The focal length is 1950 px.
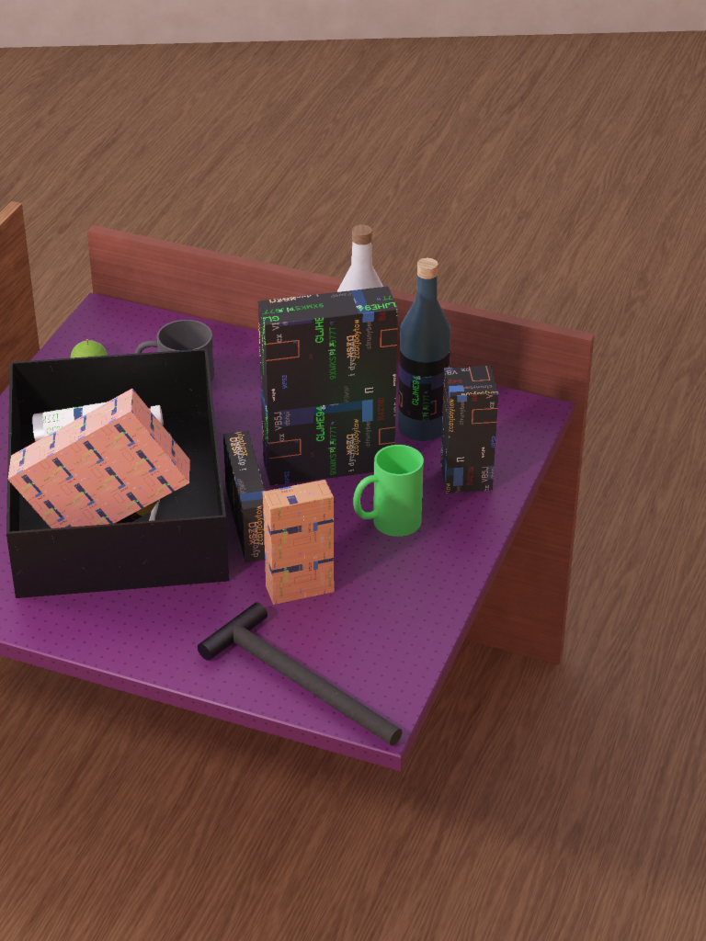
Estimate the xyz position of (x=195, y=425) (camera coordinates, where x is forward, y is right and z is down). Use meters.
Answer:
(3.037, -0.245, -0.069)

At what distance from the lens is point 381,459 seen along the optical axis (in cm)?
282.1

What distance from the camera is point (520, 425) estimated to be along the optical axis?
3046 mm

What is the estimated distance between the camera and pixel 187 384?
9.939 ft

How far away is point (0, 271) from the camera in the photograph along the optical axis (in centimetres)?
326.3

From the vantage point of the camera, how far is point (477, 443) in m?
2.861

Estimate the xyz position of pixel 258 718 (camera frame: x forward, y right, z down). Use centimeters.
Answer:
(256.5, -12.4, 32.6)

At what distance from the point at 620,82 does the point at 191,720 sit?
2.525m

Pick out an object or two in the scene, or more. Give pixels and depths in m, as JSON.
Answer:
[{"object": "hammer", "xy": [293, 671], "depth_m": 2.594}]

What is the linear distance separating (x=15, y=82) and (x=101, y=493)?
273.7cm

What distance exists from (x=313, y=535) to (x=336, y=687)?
8.78 inches

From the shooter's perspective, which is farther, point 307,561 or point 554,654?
point 554,654

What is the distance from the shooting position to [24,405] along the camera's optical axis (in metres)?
3.017

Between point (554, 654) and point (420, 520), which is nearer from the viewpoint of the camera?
point (420, 520)

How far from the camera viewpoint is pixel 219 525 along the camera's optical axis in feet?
8.847

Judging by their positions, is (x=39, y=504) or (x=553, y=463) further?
(x=553, y=463)

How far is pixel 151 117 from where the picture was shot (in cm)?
503.2

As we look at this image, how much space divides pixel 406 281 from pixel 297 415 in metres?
1.643
